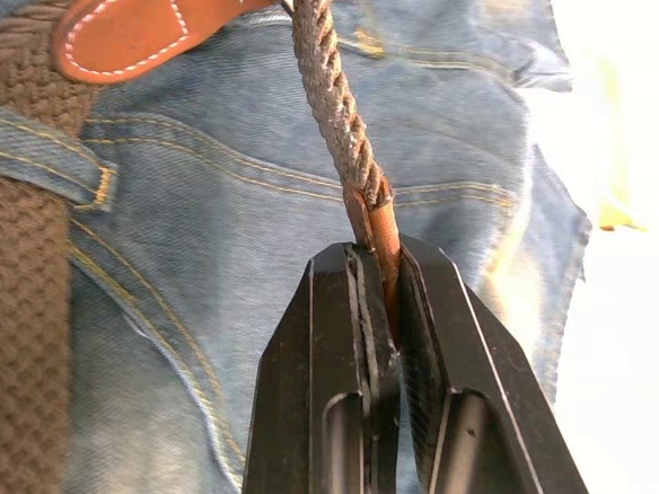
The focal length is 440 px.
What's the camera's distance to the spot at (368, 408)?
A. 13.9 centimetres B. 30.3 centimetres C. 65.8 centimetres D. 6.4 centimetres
D.

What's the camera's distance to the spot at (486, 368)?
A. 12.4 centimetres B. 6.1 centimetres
B.

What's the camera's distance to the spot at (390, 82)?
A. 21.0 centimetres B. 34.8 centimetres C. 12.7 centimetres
A.

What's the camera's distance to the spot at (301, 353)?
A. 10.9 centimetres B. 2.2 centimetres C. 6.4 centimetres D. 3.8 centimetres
C.

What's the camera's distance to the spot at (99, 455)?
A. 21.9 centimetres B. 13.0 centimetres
B.

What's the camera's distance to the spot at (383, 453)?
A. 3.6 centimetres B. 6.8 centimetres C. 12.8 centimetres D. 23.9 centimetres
B.

